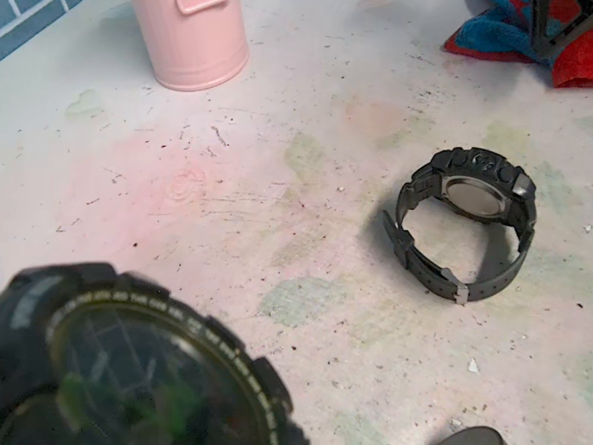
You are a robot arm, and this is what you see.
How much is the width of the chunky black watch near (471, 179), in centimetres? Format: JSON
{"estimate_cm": 7.7}
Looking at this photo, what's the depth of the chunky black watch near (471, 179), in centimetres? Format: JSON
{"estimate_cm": 25.8}
